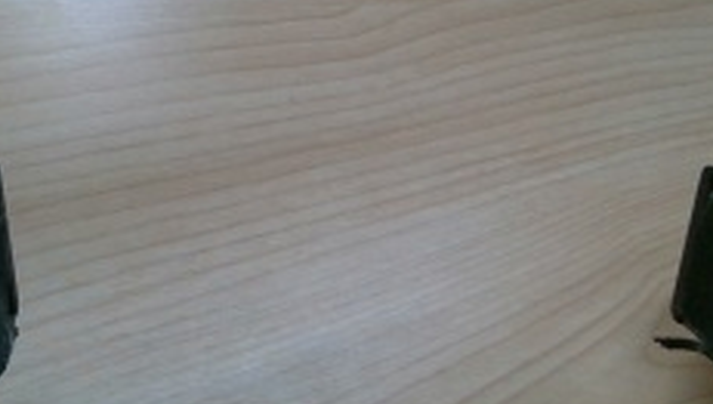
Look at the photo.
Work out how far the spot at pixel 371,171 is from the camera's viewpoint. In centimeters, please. ~17.5 cm.
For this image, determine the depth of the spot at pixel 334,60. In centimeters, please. ~19.7 cm.
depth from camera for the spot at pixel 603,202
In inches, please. ~7.8 in.
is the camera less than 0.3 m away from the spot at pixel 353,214 Yes.
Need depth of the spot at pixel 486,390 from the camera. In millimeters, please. ~147 mm.
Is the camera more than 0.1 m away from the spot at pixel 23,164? Yes.
